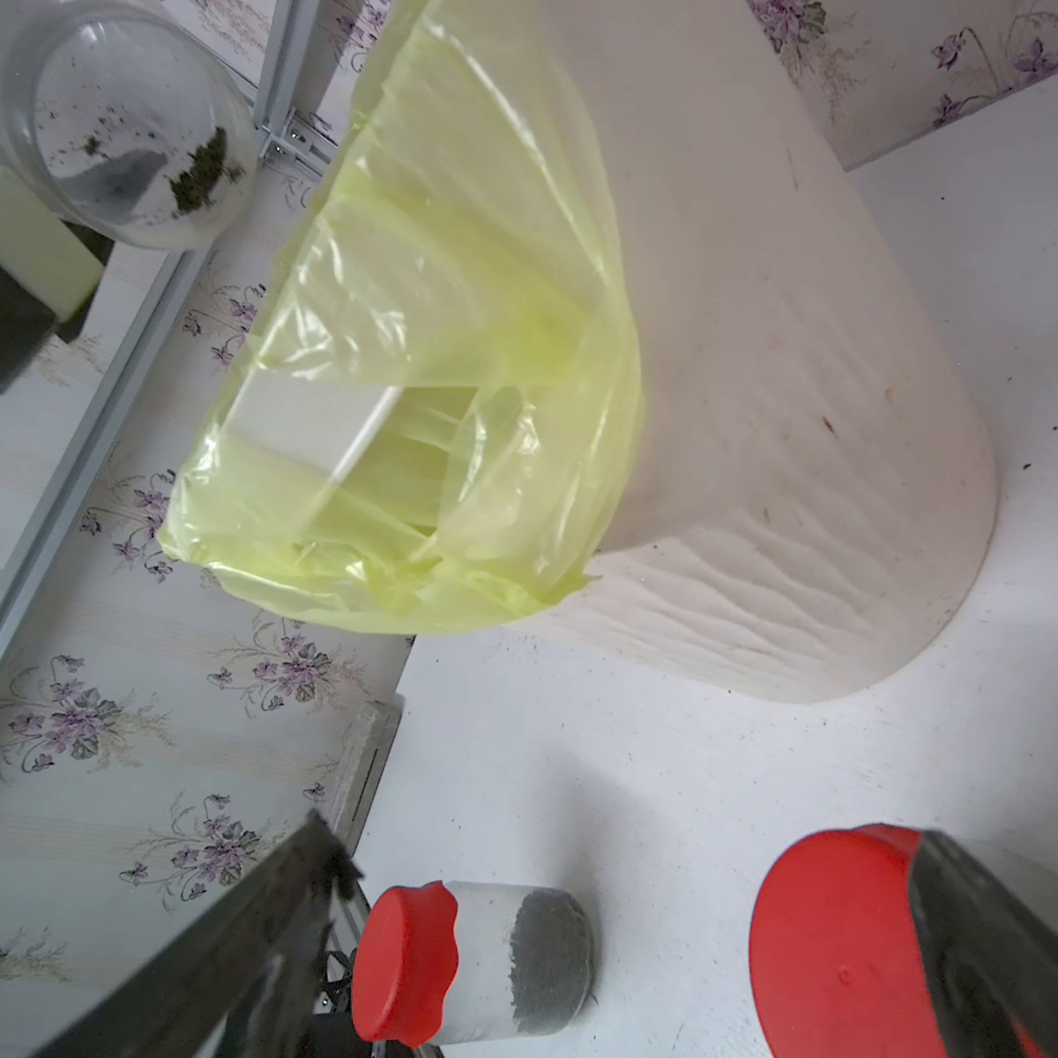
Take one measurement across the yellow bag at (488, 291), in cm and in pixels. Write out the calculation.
Actual size: about 12.6 cm
Opposite edges: (339, 626), (577, 93)
Size in the image = sqrt((577 - 339)^2 + (626 - 93)^2) = 584 px
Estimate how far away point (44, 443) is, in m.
0.606
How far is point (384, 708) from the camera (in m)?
0.722
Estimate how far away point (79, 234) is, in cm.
17.5
